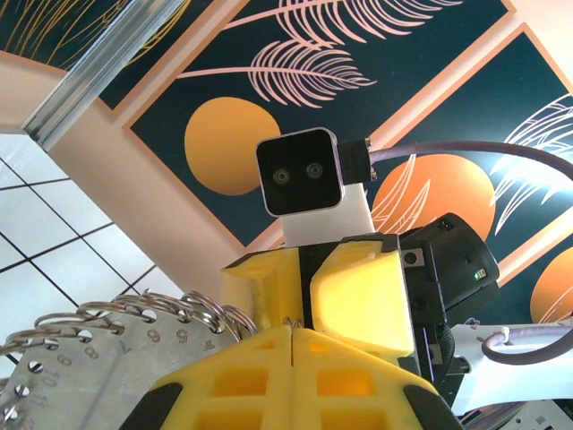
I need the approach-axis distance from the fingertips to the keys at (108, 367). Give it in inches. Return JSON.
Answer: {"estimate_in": 0.3}
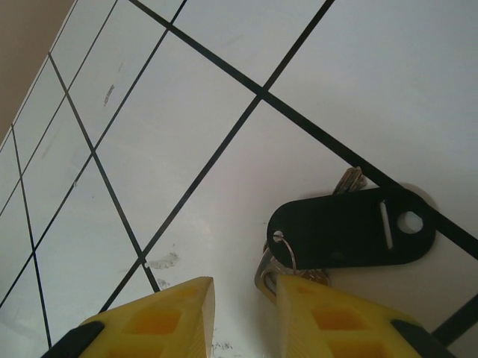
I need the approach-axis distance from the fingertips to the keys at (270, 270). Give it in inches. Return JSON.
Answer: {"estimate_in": 0.4}
